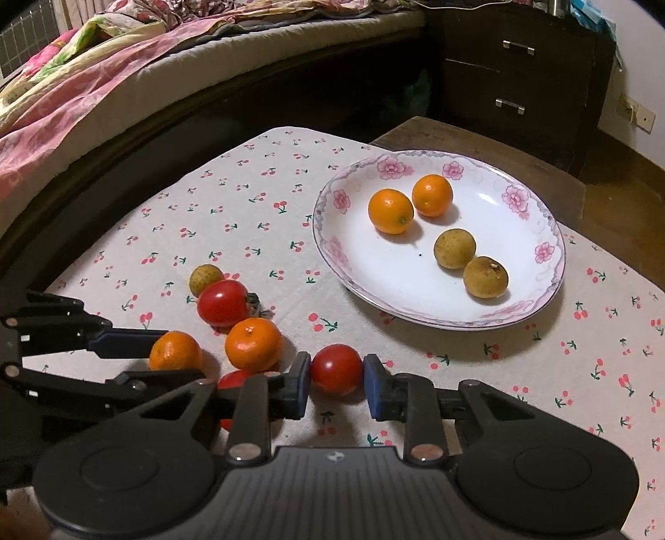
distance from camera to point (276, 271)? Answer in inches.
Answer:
approximately 8.9 inches
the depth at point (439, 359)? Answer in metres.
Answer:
approximately 0.174 metres
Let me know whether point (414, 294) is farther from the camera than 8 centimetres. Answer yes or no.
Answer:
yes
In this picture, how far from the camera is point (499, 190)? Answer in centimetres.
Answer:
approximately 23.4 centimetres
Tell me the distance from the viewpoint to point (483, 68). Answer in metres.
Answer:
approximately 0.655 metres
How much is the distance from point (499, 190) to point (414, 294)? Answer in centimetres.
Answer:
approximately 13.5 centimetres
